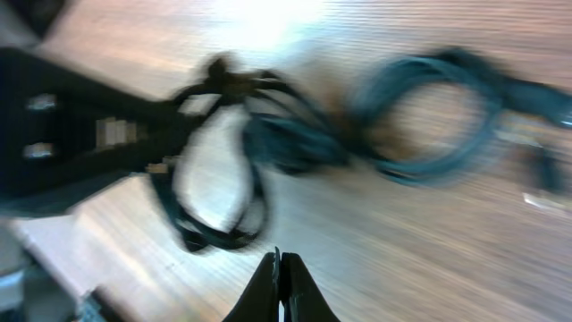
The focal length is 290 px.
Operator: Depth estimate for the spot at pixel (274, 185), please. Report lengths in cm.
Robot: 24.5cm
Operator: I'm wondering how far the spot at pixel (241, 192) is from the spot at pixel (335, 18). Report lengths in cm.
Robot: 16.2cm
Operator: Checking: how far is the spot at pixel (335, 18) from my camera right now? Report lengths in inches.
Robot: 8.0in
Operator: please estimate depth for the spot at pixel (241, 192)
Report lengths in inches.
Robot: 10.5in
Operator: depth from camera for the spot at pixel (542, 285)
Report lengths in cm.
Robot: 15.6cm
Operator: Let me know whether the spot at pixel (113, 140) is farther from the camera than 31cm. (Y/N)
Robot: N
